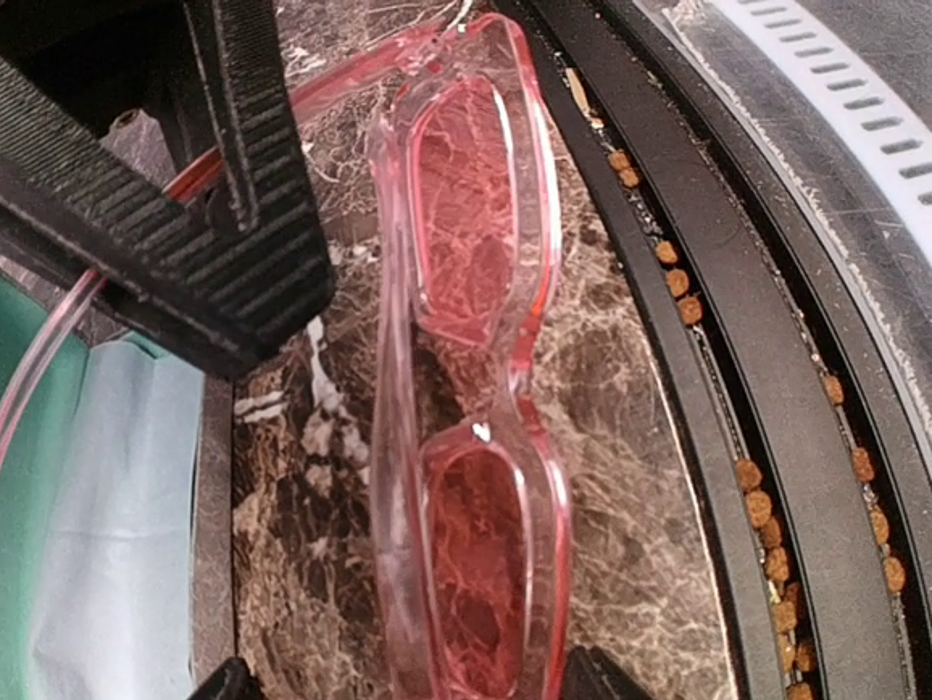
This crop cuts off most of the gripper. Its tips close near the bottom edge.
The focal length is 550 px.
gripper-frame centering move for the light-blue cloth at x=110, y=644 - 0.10 m left / 0.05 m down
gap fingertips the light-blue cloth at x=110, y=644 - 0.12 m
